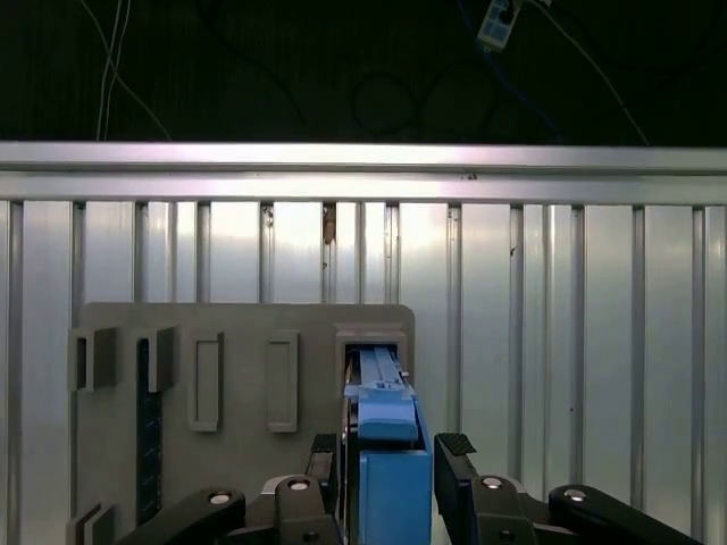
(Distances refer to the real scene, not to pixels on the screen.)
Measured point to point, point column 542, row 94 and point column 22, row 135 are 51.7 in apart.
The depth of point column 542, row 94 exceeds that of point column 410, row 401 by 38.7 in.
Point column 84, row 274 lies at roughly 11.2 in from the camera.
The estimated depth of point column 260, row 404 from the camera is 10.8 in.
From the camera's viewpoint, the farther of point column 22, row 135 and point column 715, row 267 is point column 22, row 135.
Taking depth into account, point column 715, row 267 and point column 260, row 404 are 12.0 in apart.
